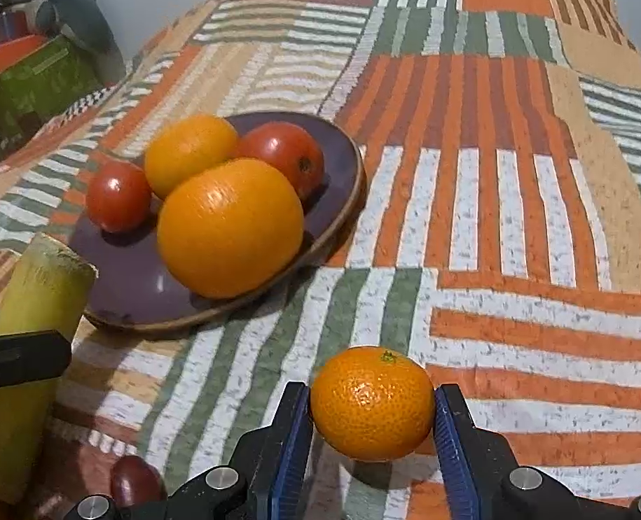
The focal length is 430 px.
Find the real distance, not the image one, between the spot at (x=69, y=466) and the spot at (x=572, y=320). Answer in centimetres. roughly 22.1 centimetres
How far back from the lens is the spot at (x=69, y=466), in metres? The camera is 0.146 metres from the spot at (x=69, y=466).
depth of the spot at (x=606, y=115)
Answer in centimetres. The spot at (x=606, y=115) sits about 29.7 centimetres away.
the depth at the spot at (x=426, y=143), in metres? Depth: 0.266 metres.
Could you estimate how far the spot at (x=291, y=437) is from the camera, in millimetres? Maybe 93 millimetres.
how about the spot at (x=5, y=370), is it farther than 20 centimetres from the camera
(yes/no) no
